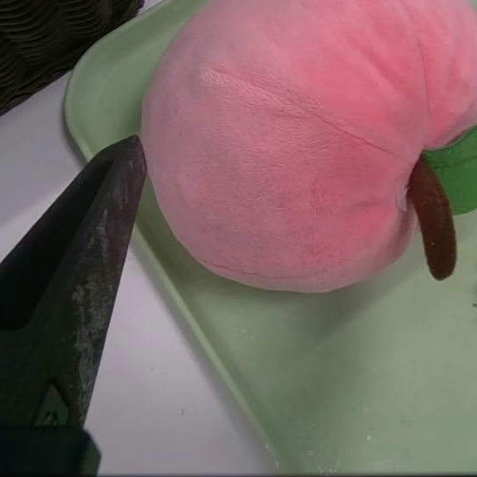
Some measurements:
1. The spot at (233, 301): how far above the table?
roughly 0.0 cm
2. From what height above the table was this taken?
roughly 21.4 cm
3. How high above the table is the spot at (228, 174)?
roughly 7.7 cm
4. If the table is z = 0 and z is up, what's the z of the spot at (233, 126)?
roughly 8.3 cm
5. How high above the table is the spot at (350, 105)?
roughly 8.4 cm
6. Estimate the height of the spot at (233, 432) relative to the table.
roughly 0.0 cm
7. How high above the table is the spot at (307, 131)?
roughly 8.4 cm
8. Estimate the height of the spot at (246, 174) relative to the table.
roughly 7.8 cm
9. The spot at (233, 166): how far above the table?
roughly 7.8 cm
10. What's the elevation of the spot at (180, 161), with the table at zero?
roughly 7.1 cm
